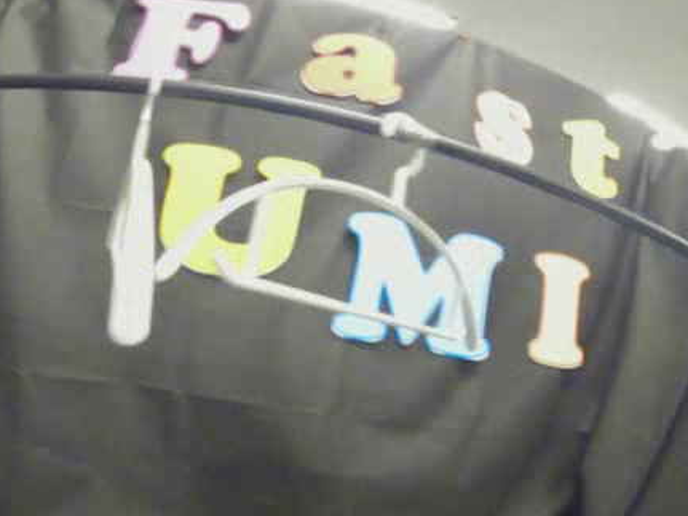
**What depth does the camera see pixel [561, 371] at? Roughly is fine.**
approximately 1182 mm

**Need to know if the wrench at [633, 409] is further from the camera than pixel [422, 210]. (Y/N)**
I can't find the wrench in this picture.

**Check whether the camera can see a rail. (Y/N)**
Y

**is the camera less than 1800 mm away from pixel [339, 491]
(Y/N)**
Y

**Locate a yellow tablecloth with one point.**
This photo doesn't show any yellow tablecloth.

